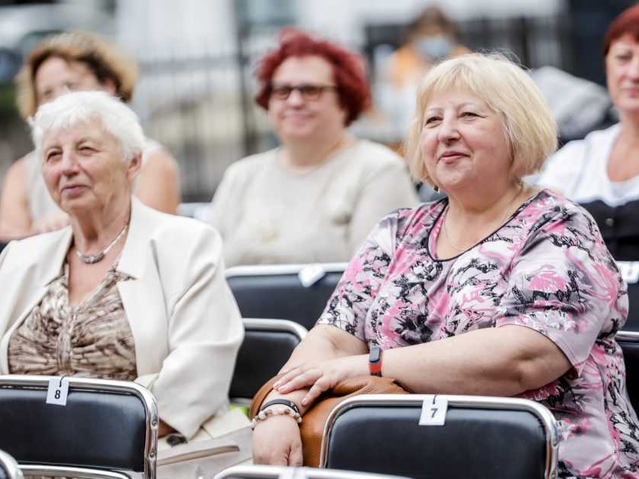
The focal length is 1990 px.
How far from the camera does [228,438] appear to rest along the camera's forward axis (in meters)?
6.17

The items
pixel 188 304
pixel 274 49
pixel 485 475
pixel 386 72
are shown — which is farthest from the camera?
pixel 386 72

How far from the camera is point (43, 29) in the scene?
80.0ft

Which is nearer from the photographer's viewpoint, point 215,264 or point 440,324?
point 440,324

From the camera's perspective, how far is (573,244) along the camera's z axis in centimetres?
520

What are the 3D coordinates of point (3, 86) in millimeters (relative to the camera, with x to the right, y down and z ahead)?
(-3555, -1720, 22432)

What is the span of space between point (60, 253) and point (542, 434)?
113 inches

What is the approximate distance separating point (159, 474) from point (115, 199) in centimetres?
133

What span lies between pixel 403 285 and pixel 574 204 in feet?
1.82

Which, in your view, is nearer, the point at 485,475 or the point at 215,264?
the point at 485,475

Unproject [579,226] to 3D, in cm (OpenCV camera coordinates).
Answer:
(69, -3, 531)

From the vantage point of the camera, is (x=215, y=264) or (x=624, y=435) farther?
(x=215, y=264)

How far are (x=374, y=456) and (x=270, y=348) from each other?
2.11 metres

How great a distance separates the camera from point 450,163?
5.64 metres

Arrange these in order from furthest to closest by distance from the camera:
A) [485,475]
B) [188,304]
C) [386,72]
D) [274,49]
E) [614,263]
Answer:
[386,72]
[274,49]
[188,304]
[614,263]
[485,475]

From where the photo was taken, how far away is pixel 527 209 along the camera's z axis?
549 centimetres

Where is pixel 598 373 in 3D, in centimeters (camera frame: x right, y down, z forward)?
(73, 35, 521)

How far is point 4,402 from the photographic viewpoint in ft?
18.6

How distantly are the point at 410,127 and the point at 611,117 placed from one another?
8.15 metres

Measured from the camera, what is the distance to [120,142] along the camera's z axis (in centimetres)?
687

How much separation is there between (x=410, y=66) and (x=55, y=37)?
364 inches

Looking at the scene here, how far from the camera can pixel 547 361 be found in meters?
5.02

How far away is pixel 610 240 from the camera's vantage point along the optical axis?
8.10 meters
